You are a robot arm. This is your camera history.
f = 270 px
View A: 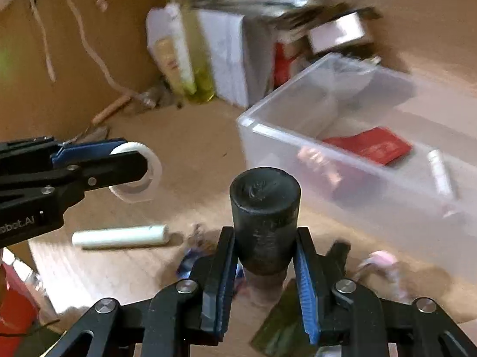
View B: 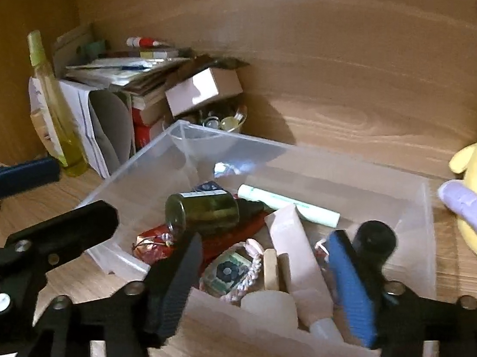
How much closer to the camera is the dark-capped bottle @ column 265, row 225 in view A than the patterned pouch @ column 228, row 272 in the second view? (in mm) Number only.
112
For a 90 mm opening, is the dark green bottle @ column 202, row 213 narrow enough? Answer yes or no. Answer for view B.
Yes
